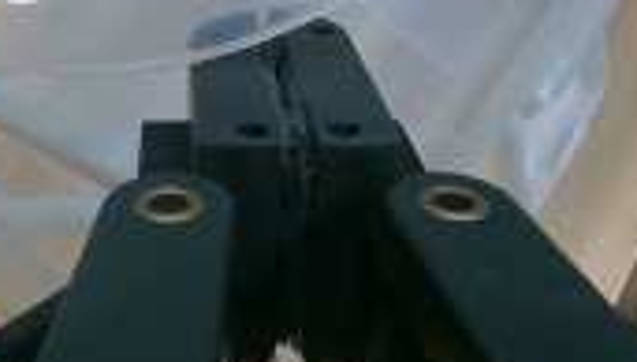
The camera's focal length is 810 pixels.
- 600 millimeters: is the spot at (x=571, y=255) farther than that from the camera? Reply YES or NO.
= NO.
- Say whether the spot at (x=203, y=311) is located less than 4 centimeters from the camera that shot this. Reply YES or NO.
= NO.
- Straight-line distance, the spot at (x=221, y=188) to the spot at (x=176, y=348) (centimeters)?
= 2.3
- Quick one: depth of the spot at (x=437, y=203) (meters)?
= 0.083
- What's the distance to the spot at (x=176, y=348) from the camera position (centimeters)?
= 6.1
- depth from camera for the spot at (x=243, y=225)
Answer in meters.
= 0.089
